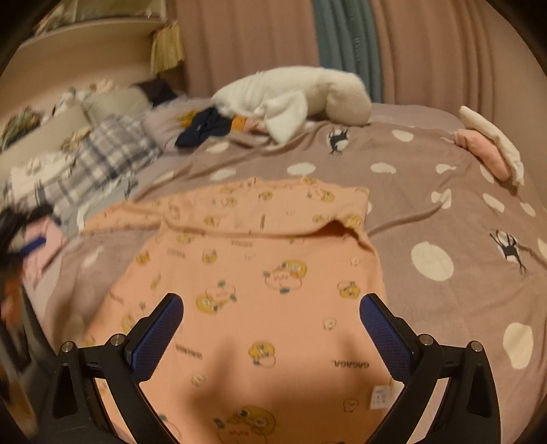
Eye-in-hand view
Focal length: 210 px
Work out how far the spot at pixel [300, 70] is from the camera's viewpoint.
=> approximately 19.2 in
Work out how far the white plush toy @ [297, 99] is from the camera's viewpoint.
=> approximately 19.4 in
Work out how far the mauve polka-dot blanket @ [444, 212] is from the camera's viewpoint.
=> approximately 10.6 in
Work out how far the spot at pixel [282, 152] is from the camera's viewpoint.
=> approximately 21.0 in
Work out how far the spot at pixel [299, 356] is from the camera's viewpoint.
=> approximately 6.0 in
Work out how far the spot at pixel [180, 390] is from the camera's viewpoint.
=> approximately 5.1 in
